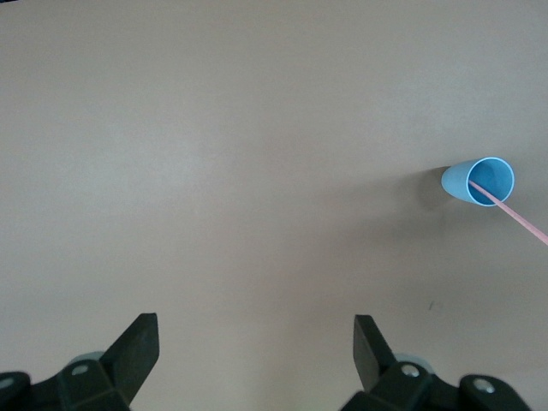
1. Could you estimate how far the spot at pixel (94, 33) is from the camera? Roughly is fine.
about 58 cm
2. Need depth of the spot at pixel (110, 212) from the camera. Roughly is fine.
about 62 cm
3. the depth at the spot at pixel (502, 81)? Roughly is fine.
about 60 cm
